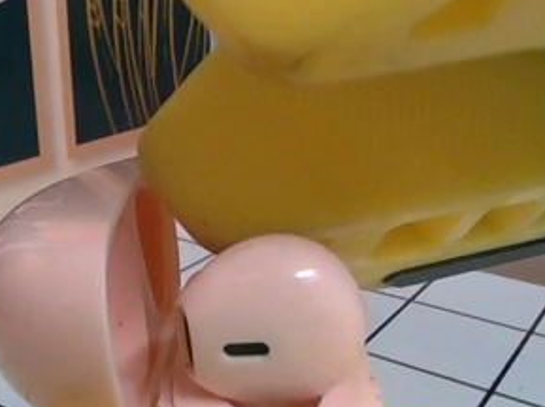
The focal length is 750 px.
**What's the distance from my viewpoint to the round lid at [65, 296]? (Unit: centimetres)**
7.2 cm

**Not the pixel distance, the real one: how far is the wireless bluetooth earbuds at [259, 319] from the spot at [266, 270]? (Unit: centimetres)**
0.5 cm

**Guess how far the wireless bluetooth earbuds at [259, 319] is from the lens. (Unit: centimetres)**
6.7 cm

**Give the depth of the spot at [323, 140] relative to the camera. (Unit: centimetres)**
7.9 cm

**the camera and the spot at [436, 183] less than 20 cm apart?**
yep

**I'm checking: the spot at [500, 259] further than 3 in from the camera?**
yep

